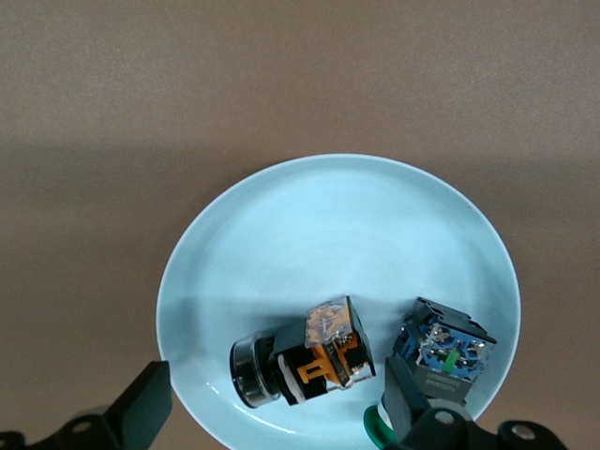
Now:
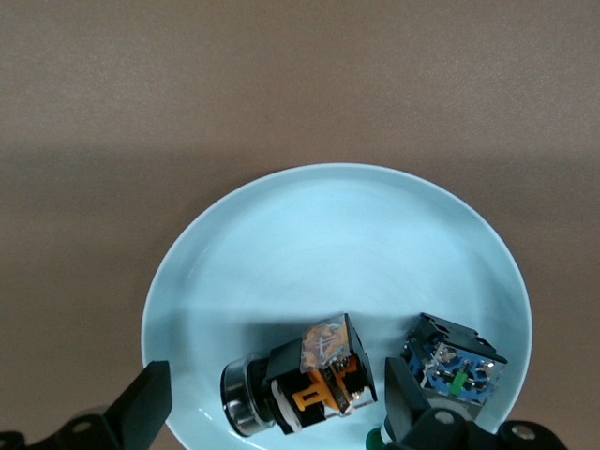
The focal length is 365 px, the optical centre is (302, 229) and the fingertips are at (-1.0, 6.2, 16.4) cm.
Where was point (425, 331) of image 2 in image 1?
[421, 313]
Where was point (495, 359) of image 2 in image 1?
[486, 339]
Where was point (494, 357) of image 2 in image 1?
[485, 338]
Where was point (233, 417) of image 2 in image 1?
[242, 389]
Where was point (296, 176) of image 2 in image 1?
[304, 166]
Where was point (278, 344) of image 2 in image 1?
[284, 324]
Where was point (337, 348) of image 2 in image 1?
[339, 326]
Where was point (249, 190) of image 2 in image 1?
[259, 178]
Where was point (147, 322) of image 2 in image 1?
[161, 307]
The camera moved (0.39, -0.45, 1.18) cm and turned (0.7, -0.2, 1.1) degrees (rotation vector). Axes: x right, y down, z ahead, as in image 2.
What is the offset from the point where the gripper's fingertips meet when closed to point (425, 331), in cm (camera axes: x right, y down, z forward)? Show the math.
Same point in image 1: (421, 313)
Lens distortion: small
Corrected for the turn = (421, 313) rotated by (-0.7, 0.2, -1.1) degrees = (424, 315)
Parallax in y = 315 - 331 = -16 px
Pixels from centre = 315 - 229 = 86 px
Depth = (focal length * move down - pixels from centre * move ahead) / parallax = (365 * (-0.45) - 86 * 1.18) / (-16) = (-164.25 - 101.48) / (-16) = -265.73 / (-16) = 16.6 cm
Right of the camera = (x - centre x) * depth / focal length = (425 - 302) * 16.6 / 365 = 5.6 cm
Down from the camera = (y - centre y) * depth / focal length = (331 - 229) * 16.6 / 365 = 4.6 cm
From the fingertips = (right, down, depth) - fingertips = (5.6, 4.6, 16.6) - (-1.0, 6.2, 16.4) = (6.6, -1.6, 0.2) cm
Is that point where the fingertips would close? no
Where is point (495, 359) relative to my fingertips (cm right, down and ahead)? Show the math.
Same point in image 1: (486, 339)
Lens distortion: small
Corrected for the turn = (486, 339) rotated by (-0.7, 0.2, -1.1) degrees = (490, 340)
Parallax in y = 340 - 359 = -19 px
Pixels from centre = 340 - 229 = 111 px
Depth = (focal length * move down - pixels from centre * move ahead) / parallax = (365 * (-0.45) - 111 * 1.18) / (-19) = (-164.25 - 130.98) / (-19) = -295.23 / (-19) = 15.5 cm
Right of the camera = (x - centre x) * depth / focal length = (495 - 302) * 15.5 / 365 = 8.2 cm
Down from the camera = (y - centre y) * depth / focal length = (359 - 229) * 15.5 / 365 = 5.5 cm
From the fingertips = (right, down, depth) - fingertips = (8.2, 5.5, 15.5) - (-1.0, 6.2, 16.4) = (9.2, -0.7, -0.9) cm
Is that point where the fingertips would close? no
